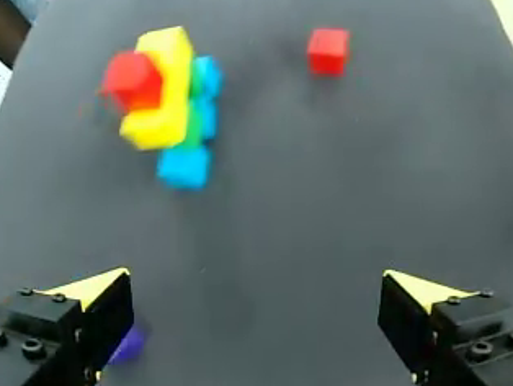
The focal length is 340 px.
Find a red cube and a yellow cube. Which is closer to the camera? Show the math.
Red cube: pixel (327, 48), depth ≈ 29.8 cm
Yellow cube: pixel (160, 126), depth ≈ 22.6 cm
Compare the depths: 22.6 < 29.8
Closer to the camera: yellow cube
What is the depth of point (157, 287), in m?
0.266
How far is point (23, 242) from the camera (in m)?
0.307
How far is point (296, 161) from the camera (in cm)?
29.1
